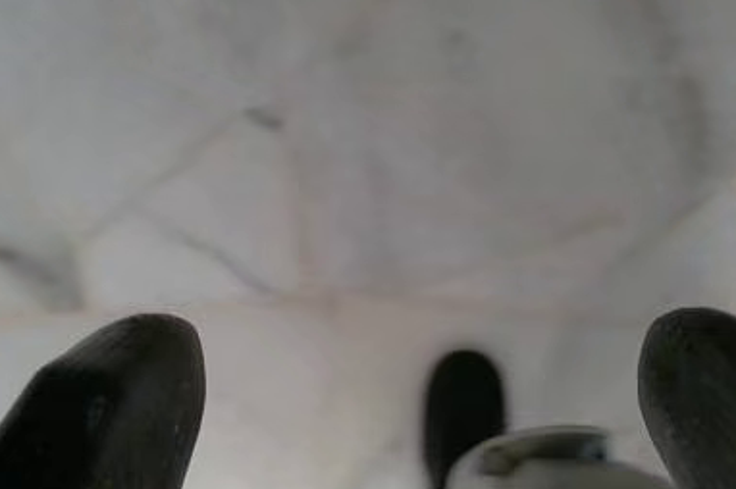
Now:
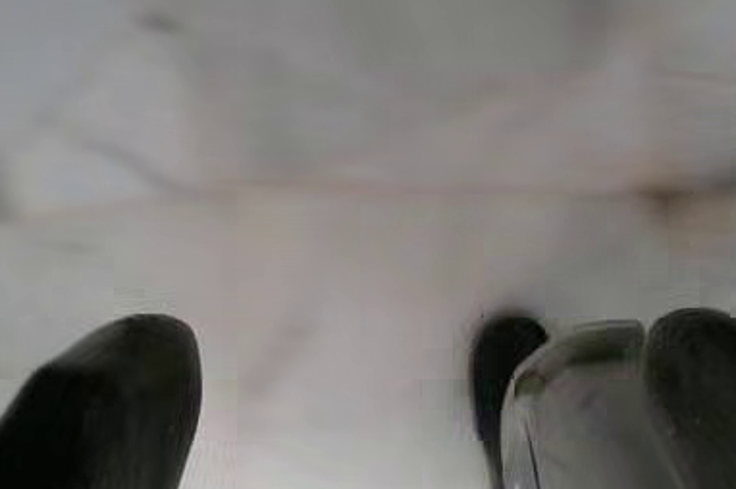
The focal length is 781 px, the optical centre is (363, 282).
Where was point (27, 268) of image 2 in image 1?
hidden
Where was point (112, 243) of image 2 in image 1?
hidden
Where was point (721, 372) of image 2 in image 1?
on the gripper
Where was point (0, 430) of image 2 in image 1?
on the gripper
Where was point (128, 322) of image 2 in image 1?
on the gripper
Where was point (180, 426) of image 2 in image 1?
on the gripper
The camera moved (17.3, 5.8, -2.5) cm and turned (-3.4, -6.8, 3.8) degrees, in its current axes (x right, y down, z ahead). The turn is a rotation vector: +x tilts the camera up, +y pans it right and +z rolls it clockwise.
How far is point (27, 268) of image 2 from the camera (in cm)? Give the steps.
In image 1: hidden, so can't triangulate
Depth ≈ 76.1 cm
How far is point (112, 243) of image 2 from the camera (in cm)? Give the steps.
In image 1: hidden, so can't triangulate
Depth ≈ 74.6 cm
